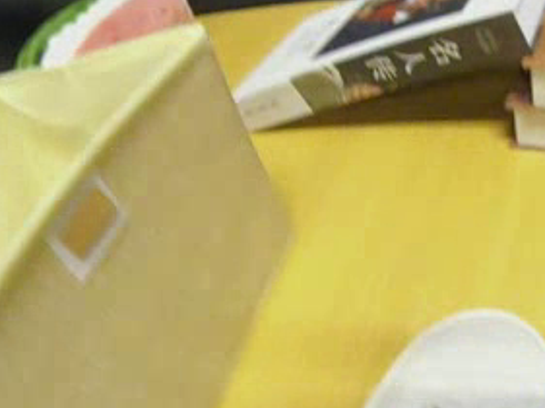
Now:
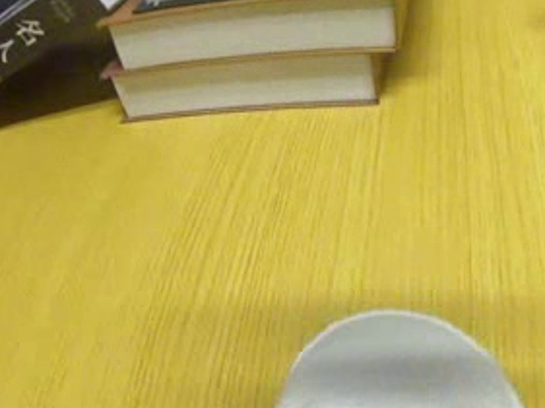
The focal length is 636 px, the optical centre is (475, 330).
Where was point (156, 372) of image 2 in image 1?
out of view
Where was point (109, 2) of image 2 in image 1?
[529, 43]
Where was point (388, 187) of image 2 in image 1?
out of view
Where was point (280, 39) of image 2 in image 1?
out of view
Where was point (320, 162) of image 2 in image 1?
out of view
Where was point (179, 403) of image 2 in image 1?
out of view
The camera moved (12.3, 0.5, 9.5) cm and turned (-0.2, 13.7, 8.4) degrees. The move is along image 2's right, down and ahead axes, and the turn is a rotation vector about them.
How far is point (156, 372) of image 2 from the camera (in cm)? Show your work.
Match in image 1: out of view, so can't triangulate
Depth by eye ≈ 24.0 cm
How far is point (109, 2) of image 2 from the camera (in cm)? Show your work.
Match in image 1: (529, 43)
Lens distortion: too large to triangulate
Depth by eye ≈ 27.3 cm
